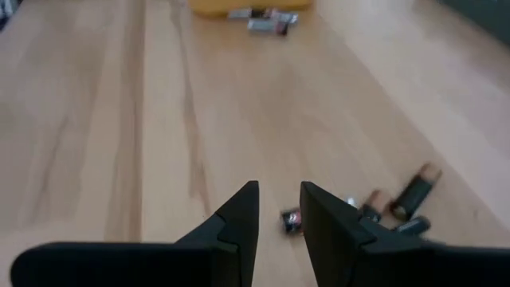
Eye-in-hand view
- How far left/right must the TCP travel to sit in line with the dark battery at (406, 204)?
- right: 8.8cm
- Measured only along the gripper's pointing direction, how far away from the fingertips is the dark battery at (406, 204)?
- 4.8cm
- Does the hand have to go higher or lower in its camera image to point at the dark battery at (406, 204)?
- down
